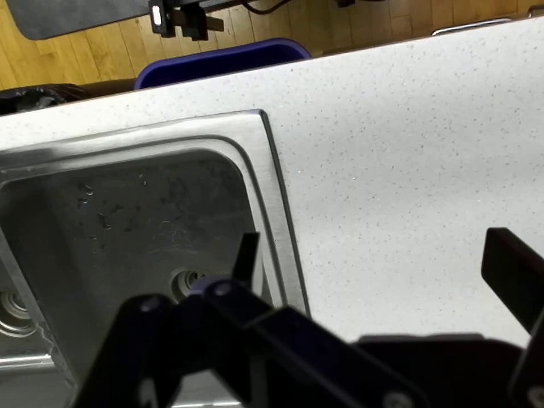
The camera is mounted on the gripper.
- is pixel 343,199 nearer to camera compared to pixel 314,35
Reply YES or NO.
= YES.
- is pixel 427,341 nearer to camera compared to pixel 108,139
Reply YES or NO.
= YES.
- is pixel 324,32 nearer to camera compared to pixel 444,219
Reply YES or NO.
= NO.
